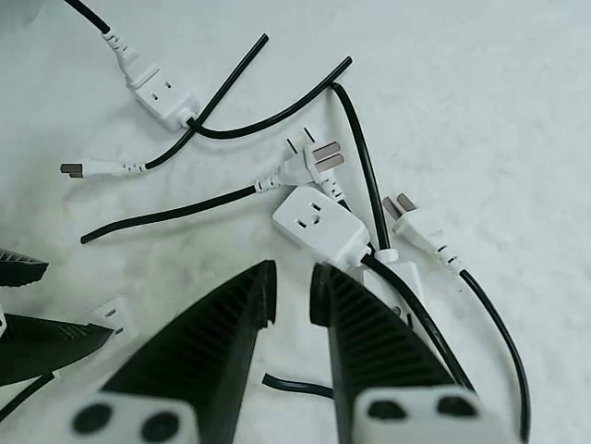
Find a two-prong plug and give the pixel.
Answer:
(416, 223)

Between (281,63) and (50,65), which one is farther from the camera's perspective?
(50,65)

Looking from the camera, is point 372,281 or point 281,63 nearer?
point 372,281

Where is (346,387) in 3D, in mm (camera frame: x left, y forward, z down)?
(-11, 85, 34)

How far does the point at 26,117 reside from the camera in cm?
35.0

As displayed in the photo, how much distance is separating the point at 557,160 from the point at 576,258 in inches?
2.13

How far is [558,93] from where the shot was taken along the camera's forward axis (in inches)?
9.40

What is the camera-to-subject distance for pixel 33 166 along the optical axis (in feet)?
1.068

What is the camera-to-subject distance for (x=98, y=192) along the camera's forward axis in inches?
11.73

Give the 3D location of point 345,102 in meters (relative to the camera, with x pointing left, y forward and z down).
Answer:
(-0.034, 0.259, -0.070)

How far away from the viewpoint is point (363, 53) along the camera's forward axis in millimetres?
283

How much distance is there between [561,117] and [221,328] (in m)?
0.227

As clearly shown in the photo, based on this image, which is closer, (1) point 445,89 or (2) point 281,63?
(1) point 445,89

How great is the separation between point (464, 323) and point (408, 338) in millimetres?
126

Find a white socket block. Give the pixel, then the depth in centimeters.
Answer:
[314,223], 22.6 centimeters

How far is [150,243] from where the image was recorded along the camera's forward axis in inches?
10.63

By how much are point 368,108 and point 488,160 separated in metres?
0.078

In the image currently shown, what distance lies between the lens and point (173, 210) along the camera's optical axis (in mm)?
269

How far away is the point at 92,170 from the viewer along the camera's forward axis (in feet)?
0.910

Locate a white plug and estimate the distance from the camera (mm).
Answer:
(308,157), 236 mm
